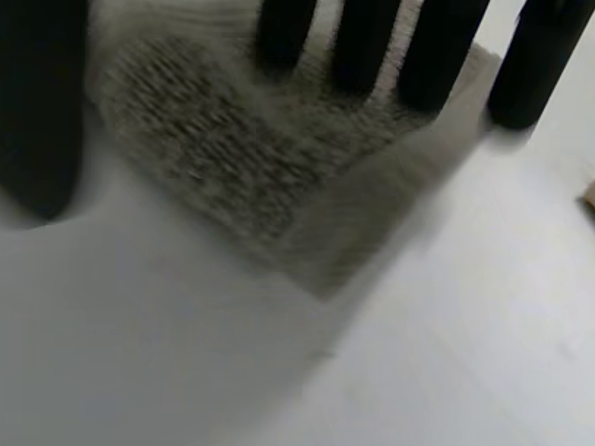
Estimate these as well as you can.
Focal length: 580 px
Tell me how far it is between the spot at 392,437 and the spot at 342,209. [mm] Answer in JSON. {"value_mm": 67}
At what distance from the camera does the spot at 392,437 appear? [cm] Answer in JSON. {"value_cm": 13.9}
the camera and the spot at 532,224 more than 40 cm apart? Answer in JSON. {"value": false}
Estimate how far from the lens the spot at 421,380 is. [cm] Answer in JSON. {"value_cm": 15.3}
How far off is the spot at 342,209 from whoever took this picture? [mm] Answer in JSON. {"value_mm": 175}
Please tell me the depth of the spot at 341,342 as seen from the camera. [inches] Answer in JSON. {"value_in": 5.8}
